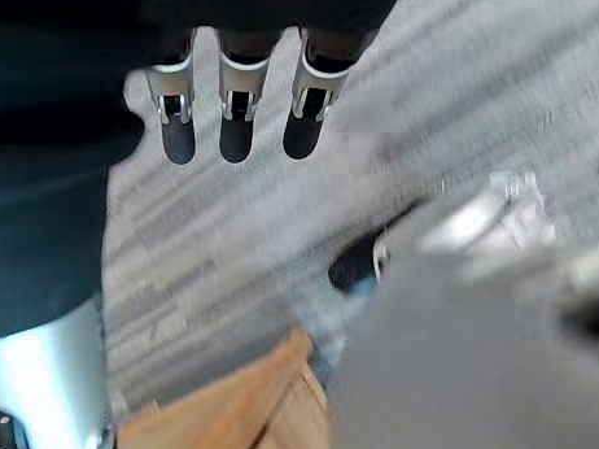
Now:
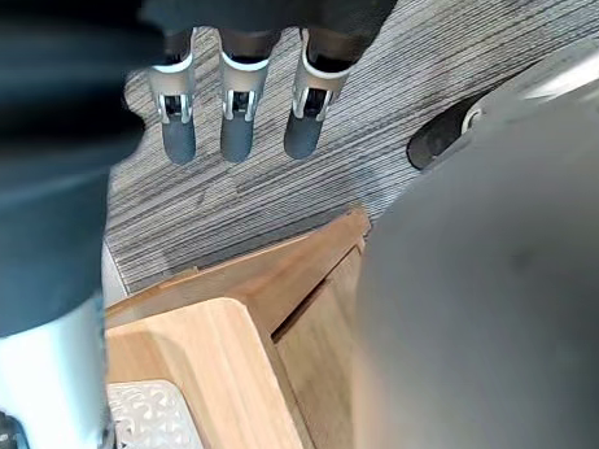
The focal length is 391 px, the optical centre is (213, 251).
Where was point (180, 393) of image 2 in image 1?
out of view
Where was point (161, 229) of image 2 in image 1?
[118, 367]
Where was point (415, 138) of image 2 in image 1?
[334, 266]
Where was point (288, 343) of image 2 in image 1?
out of view
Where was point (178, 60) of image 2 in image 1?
on the gripper
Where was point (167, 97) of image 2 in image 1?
on the gripper
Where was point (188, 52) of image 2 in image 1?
on the gripper
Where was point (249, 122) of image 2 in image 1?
on the gripper
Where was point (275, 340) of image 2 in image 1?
out of view
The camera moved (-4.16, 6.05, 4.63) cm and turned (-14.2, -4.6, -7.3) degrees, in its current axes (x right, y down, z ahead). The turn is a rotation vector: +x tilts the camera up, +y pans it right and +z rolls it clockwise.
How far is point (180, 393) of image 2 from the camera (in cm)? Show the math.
Match in image 1: out of view, so can't triangulate
Depth ≈ 27.5 cm
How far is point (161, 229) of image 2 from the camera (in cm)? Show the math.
Match in image 1: (118, 367)
Lens distortion: small
Without the rotation = (118, 367) rotated by (14.2, 4.6, 7.3) degrees = (146, 256)
Disparity in y = 256 − 229 = 27 px
Pixels from centre = 256 − 251 = 5 px
Depth = (focal length × move down − pixels from centre × move ahead) ÷ disparity = (391 × 6.05 − 5 × 4.63) ÷ 27 = (2365.55 − 23.15) ÷ 27 = 2342.4 ÷ 27 = 86.8 cm
